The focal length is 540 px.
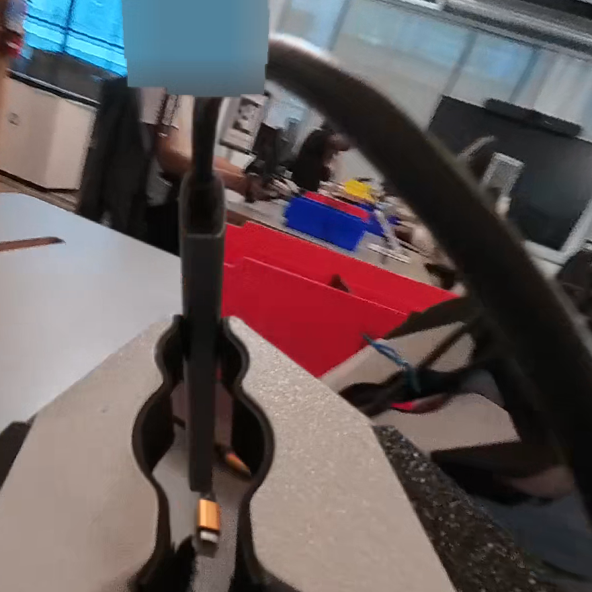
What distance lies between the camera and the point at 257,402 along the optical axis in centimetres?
9.9

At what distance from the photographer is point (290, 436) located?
0.300ft

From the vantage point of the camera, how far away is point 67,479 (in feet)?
0.247

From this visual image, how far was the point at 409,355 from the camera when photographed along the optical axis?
0.898ft

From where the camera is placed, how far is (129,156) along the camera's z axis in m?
2.152

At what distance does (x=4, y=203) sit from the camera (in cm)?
70.8

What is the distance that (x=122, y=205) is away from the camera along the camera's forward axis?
215.6cm
